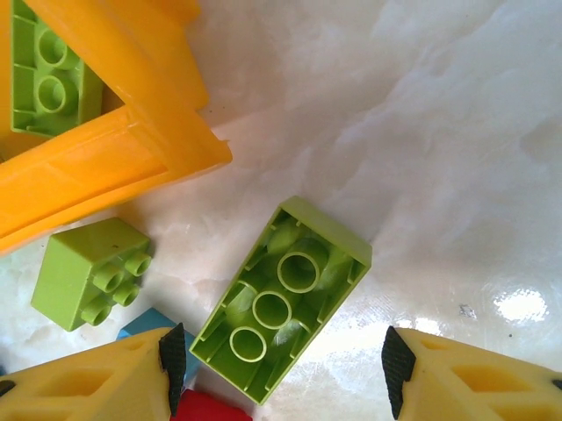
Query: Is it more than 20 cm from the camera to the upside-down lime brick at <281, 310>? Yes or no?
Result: No.
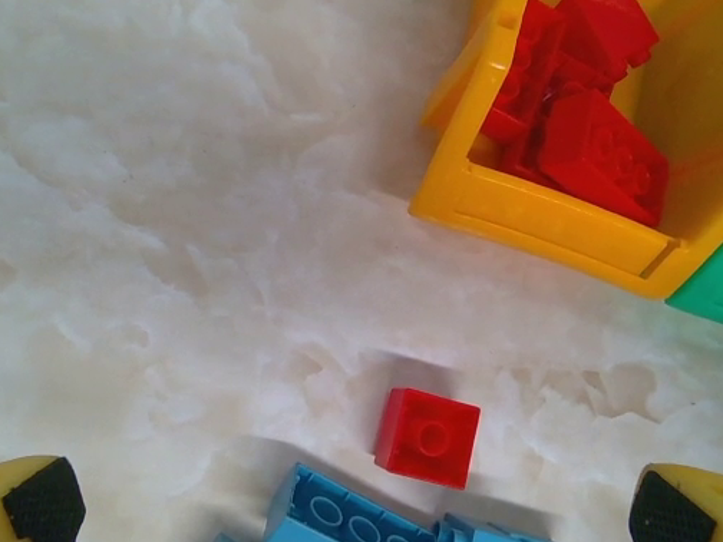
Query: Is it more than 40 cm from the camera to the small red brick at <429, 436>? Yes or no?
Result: No.
